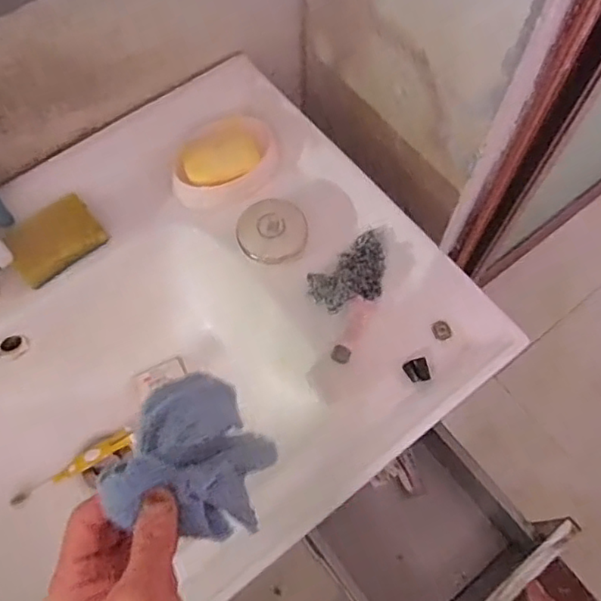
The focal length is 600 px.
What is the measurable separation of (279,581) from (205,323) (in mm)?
740

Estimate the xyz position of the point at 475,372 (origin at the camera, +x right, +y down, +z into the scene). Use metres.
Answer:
(0.168, 0.069, 0.575)

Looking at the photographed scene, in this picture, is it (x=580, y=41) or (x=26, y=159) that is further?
(x=26, y=159)

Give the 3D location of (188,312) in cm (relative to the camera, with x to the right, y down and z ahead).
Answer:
(-12.9, 1.3, 68.7)

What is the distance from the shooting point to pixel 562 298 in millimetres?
1453

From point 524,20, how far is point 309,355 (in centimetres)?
33.6

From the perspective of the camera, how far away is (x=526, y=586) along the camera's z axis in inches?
23.71

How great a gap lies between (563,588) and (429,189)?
882 mm

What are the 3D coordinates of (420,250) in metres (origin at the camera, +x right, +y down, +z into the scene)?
(0.124, -0.052, 0.618)

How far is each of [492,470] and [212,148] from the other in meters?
0.909

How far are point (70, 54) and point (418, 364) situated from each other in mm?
443

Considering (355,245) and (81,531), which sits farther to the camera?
(355,245)

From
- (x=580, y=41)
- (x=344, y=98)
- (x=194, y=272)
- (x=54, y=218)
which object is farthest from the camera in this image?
(x=344, y=98)

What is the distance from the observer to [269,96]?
68.8 cm

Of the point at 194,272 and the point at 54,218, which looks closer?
the point at 54,218

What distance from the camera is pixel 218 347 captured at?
0.689 meters

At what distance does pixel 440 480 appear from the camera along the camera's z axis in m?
0.746

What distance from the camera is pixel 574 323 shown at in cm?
133.3

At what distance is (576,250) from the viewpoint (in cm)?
143.3

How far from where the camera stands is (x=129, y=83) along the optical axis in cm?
64.0

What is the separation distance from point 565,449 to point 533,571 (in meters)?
0.713

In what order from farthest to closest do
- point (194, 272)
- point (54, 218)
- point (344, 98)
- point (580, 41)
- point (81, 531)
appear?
point (344, 98) → point (194, 272) → point (54, 218) → point (580, 41) → point (81, 531)

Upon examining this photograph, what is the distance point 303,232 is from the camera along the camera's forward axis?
62.2 centimetres
